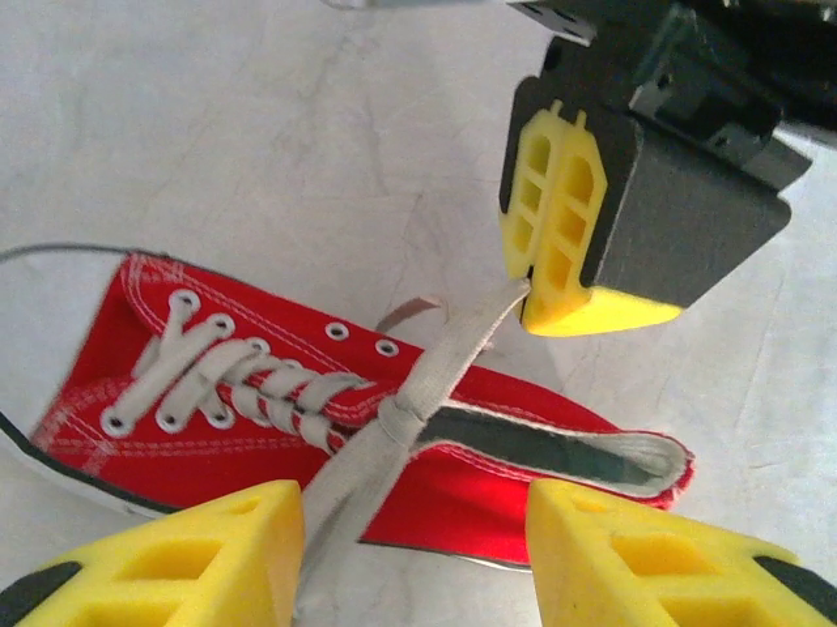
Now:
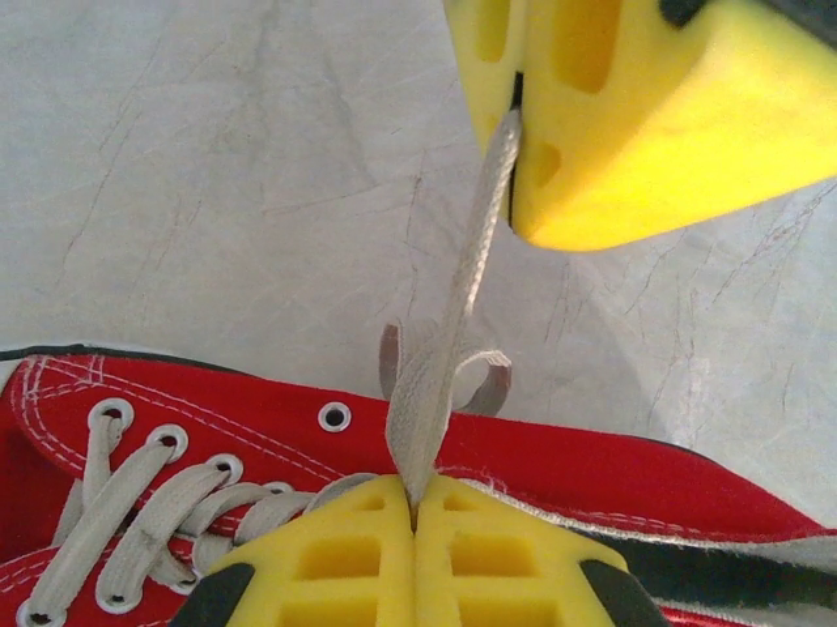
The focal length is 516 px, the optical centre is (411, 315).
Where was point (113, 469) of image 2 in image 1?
[183, 334]
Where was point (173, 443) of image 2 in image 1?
[223, 326]
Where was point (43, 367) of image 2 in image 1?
[143, 261]
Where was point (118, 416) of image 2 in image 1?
[189, 302]
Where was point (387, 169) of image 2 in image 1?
[398, 184]
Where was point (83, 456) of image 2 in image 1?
[164, 323]
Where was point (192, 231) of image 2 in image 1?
[247, 201]
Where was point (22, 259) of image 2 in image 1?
[117, 197]
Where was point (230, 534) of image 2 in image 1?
[257, 387]
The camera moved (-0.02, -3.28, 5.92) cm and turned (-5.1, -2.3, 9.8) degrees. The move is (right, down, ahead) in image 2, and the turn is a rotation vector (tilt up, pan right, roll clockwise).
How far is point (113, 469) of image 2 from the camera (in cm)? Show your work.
Same point in image 1: (183, 334)
Lens distortion: small
Without the rotation = (183, 334) rotated by (5.1, 2.3, -9.8) degrees = (210, 324)
Shift in y = 324 − 469 = -145 px
Pixels from centre = 324 − 315 = 9 px
Depth = (focal length × move down − pixels from centre × move ahead) ÷ shift = (516 × (-3.28) − 9 × 5.92) ÷ (-145) = (-1692.48 − 53.28) ÷ (-145) = -1745.76 ÷ (-145) = 12.0 cm
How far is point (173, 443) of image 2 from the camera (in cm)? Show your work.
Same point in image 1: (223, 326)
Lens distortion: small
Without the rotation = (223, 326) rotated by (5.1, 2.3, -9.8) degrees = (247, 310)
Shift in y = 310 − 443 = -133 px
Pixels from centre = 310 − 315 = -5 px
Depth = (focal length × move down − pixels from centre × move ahead) ÷ shift = (516 × (-3.28) − (-5) × 5.92) ÷ (-133) = (-1692.48 − (-29.6)) ÷ (-133) = -1662.88 ÷ (-133) = 12.5 cm
